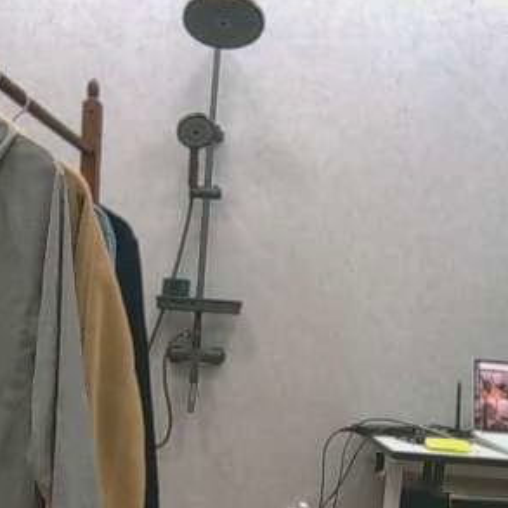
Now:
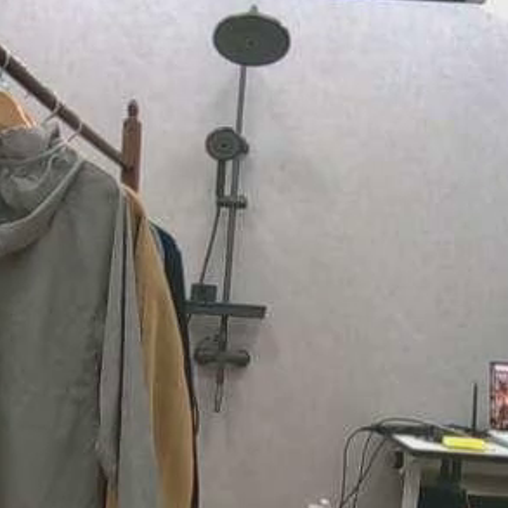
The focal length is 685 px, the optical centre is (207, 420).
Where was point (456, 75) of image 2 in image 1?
[439, 61]
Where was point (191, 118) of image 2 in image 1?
[163, 105]
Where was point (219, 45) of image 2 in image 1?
[190, 26]
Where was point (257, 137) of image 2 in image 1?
[232, 125]
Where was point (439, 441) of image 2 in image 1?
[421, 442]
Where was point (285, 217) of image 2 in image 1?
[261, 209]
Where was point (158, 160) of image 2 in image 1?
[128, 149]
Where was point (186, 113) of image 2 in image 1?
[158, 99]
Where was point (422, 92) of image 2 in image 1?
[403, 79]
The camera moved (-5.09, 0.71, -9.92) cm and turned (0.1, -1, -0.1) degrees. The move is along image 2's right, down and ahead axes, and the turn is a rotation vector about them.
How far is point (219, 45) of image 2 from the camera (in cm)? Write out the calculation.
Match in image 1: (190, 26)
Lens distortion: small
Corrected for the turn = (190, 26) rotated by (-0.1, 1, 0.1) degrees = (203, 28)
Shift in y = 28 - 45 = -17 px
Pixels from centre = 28 - 420 = -392 px
Depth = (focal length * move down - pixels from centre * move ahead) / shift = (685 * 0.71 - (-392) * (-9.92)) / (-17) = (486.35 - 3888.64) / (-17) = -3402.29 / (-17) = 200.1 cm
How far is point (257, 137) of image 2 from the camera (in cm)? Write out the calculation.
Match in image 1: (232, 125)
Lens distortion: small
Corrected for the turn = (232, 125) rotated by (-0.1, 1, 0.1) degrees = (244, 126)
Shift in x = 244 - 257 = -13 px
Pixels from centre = 244 - 207 = 37 px
Depth = (focal length * move right - pixels from centre * move ahead) / shift = (685 * (-5.09) - 37 * (-9.92)) / (-13) = (-3486.65 - (-367.04)) / (-13) = -3119.61 / (-13) = 240.0 cm
